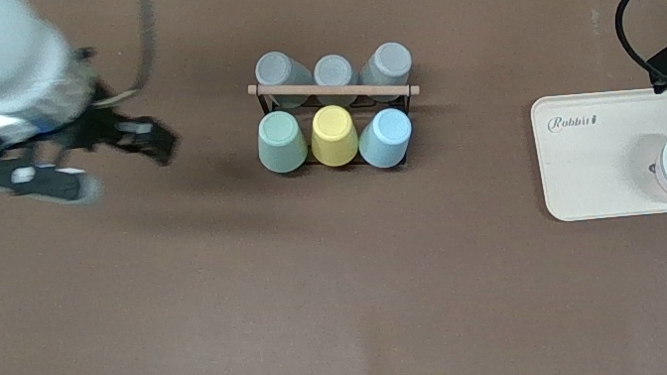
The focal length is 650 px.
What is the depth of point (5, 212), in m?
1.082
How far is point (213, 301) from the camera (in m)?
1.030
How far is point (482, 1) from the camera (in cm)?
121.0
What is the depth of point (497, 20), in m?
1.196
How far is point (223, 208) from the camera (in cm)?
108.0
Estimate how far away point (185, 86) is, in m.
1.159
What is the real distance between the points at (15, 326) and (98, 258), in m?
0.158
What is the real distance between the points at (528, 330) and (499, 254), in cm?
12.5
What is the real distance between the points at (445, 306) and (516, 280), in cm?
12.4
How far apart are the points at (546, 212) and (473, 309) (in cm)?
20.2
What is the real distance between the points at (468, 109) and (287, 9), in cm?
38.4
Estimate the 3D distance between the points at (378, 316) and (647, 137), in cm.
55.6
